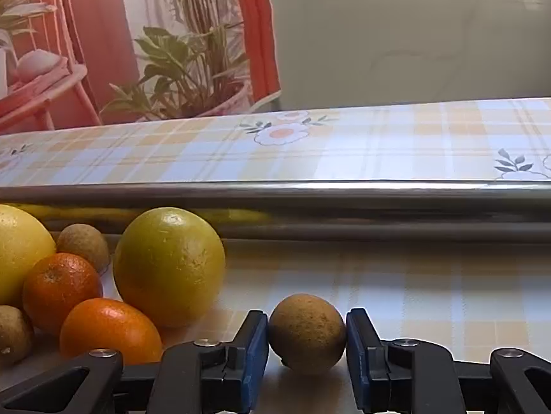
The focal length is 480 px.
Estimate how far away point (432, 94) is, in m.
1.27
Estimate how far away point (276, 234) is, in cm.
21.4
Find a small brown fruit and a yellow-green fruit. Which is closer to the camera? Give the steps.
Small brown fruit: pixel (305, 326), depth: about 13.2 cm
Yellow-green fruit: pixel (171, 258), depth: about 17.1 cm
Compare the depths: 13.2 < 17.1
Closer to the camera: small brown fruit
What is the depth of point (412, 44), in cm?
120.4
